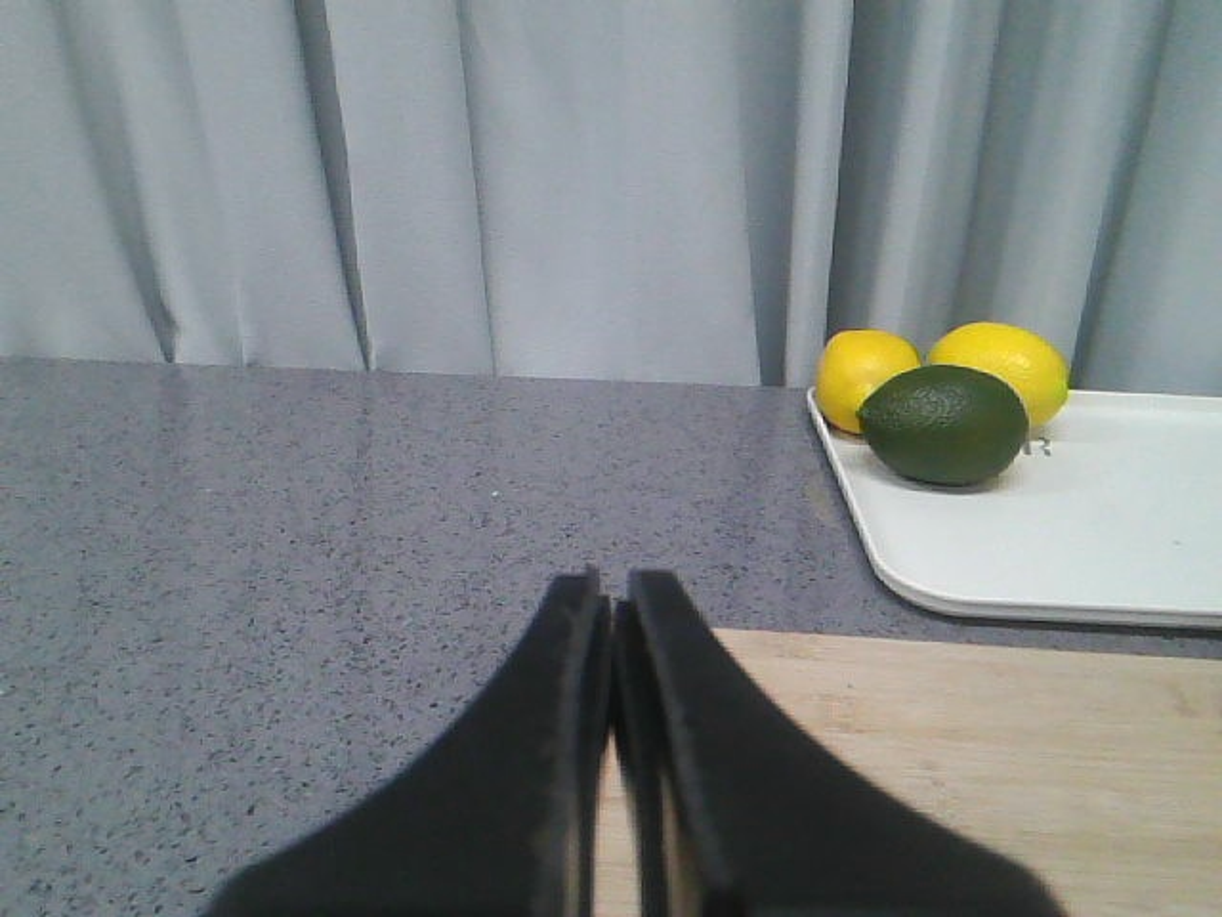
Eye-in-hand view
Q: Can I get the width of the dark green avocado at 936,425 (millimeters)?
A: 85 mm
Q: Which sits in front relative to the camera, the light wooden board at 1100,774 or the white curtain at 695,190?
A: the light wooden board
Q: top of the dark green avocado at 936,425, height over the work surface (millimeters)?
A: 64 mm
